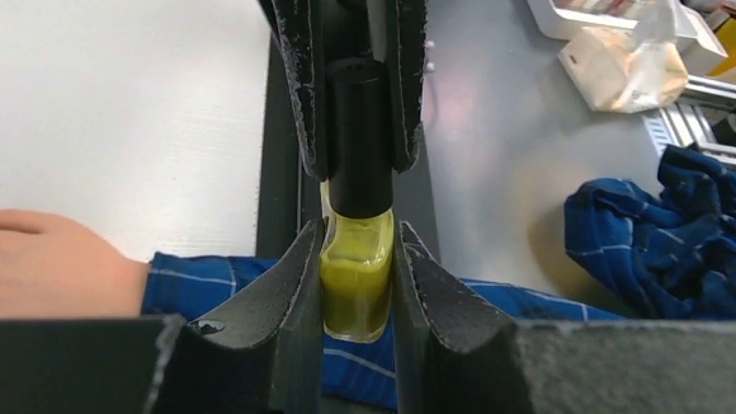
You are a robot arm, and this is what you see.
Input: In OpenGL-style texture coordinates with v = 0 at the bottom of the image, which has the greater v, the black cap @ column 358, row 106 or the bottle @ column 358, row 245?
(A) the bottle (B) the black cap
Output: B
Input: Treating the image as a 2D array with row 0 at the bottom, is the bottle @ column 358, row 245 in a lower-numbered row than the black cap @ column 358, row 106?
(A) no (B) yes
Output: B
